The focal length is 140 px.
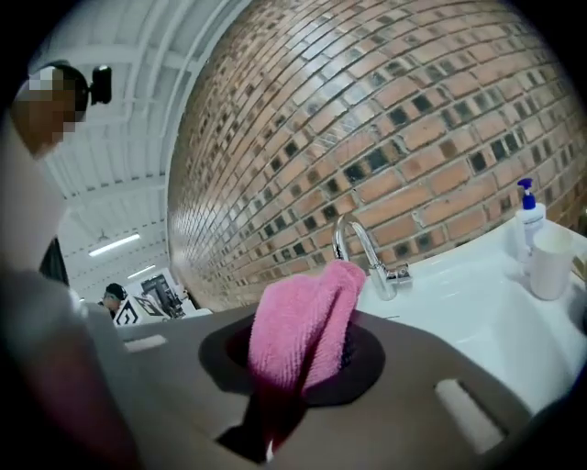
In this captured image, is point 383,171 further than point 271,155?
No

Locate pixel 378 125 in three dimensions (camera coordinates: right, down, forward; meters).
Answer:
(0.205, -0.265, 0.261)

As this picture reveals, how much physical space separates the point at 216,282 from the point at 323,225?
1301mm

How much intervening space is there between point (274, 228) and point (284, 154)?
27.9 centimetres

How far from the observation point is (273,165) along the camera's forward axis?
0.468 metres

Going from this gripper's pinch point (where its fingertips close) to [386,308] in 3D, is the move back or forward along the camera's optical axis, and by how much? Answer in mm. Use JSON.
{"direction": "forward", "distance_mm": 182}

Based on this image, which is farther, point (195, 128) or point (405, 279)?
point (195, 128)

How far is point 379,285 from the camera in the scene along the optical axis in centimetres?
31.4

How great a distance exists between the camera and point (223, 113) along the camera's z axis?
52.9cm

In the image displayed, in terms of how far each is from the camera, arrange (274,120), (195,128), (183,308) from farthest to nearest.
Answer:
(183,308) > (195,128) > (274,120)

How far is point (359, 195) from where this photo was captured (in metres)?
0.347

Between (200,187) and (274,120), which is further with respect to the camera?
(200,187)

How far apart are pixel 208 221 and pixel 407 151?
1.120 m

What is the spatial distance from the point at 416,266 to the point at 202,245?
1.475 m

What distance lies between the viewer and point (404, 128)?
0.229 metres

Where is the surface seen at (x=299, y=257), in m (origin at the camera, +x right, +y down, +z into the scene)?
(0.017, 0.097, 0.532)

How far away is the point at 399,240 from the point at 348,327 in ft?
1.173

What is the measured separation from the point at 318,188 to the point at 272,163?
0.657 ft

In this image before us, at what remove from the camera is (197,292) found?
2.300 metres

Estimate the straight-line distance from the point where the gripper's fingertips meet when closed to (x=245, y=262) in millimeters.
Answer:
738

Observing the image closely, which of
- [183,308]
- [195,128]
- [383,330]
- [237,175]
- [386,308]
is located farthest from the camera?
[183,308]

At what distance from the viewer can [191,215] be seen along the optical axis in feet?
3.693

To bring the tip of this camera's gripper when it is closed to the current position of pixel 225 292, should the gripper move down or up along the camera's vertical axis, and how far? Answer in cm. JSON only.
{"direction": "down", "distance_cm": 52.3}

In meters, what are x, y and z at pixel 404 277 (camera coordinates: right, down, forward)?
(0.247, 0.102, 0.260)

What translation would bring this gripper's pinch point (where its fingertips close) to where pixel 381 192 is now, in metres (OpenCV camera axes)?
(0.227, -0.156, 0.208)

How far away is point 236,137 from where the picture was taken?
52.7cm

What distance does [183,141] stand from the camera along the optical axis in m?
0.874
